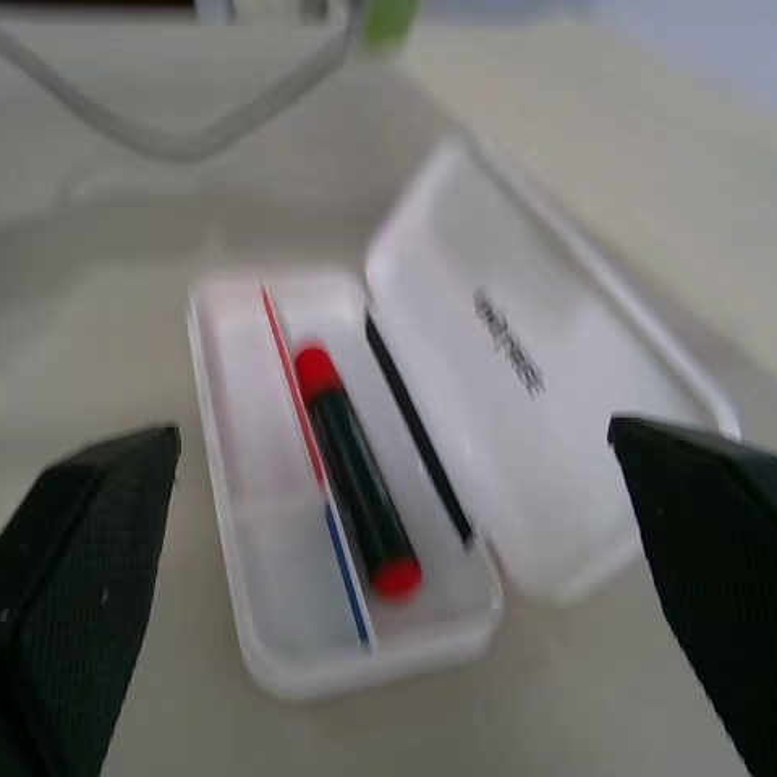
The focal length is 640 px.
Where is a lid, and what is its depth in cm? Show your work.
Pixel: (520, 340)
Opposite edges: (432, 441), (621, 279)
Size in the image = √((621 − 432)² + (441 − 279)²) = 249 px
Physical size ≈ 9.3 cm
Distance = focal length × physical size ÷ size in the image = 640 × 9.3 ÷ 249 = 23.9 cm
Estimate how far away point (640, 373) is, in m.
0.19
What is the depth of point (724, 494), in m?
0.07
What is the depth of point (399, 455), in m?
0.26
